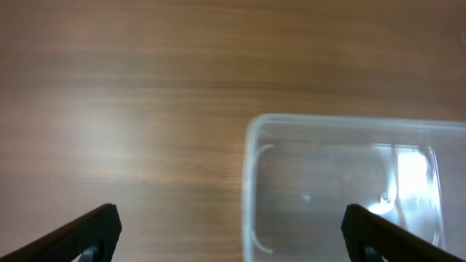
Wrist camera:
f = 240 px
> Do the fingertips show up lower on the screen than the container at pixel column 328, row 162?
Yes.
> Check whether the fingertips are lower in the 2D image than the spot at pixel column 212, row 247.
No.
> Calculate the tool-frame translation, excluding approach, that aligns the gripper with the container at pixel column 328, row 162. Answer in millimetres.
Right: 137 millimetres and down: 118 millimetres.
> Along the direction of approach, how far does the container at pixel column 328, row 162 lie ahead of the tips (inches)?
8.5 inches.
